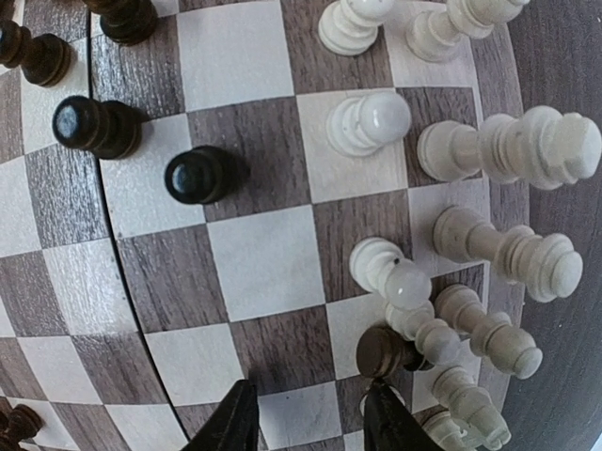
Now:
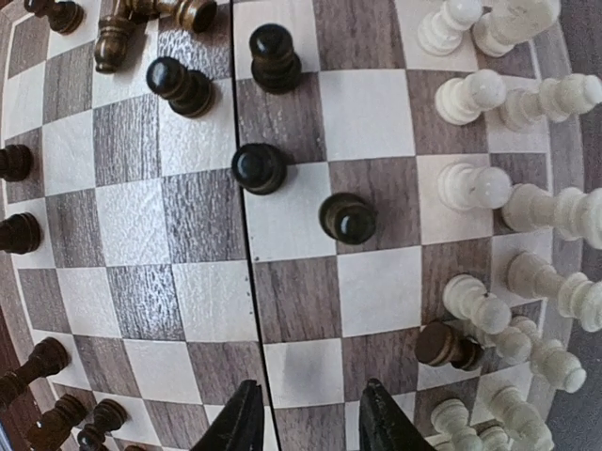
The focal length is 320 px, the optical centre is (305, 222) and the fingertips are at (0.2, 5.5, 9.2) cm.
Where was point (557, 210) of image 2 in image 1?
[482, 145]
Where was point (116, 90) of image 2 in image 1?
out of view
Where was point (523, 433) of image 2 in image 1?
[472, 424]
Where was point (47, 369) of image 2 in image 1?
out of view
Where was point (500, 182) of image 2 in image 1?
[393, 110]
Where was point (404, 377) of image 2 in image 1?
[317, 365]
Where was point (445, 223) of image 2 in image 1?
[341, 174]
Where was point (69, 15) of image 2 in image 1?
out of view
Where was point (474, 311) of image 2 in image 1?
[383, 282]
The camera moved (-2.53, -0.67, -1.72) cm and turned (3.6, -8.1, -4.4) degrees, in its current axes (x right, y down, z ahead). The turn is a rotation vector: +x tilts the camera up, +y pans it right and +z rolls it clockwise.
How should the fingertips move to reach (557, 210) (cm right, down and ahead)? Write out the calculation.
Match in image 1: (482, 145)
Lens distortion: too large to triangulate
Depth by eye ~ 7.4 cm
Right of the camera ~ 7.4 cm
Down from the camera ~ -0.4 cm
From the fingertips = (right, down, depth) - fingertips = (7.4, -0.4, 7.4) - (0.2, 5.5, 9.2) = (7.2, -5.9, -1.8) cm
Is that point where the fingertips would close? no
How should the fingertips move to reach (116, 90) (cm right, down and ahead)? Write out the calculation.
Match in image 1: out of view, so can't triangulate
Depth by eye ~ 9.7 cm
Right of the camera ~ -7.0 cm
Down from the camera ~ -4.9 cm
From the fingertips = (right, down, depth) - fingertips = (-7.0, -4.9, 9.7) - (0.2, 5.5, 9.2) = (-7.2, -10.4, 0.5) cm
Is that point where the fingertips would close? no
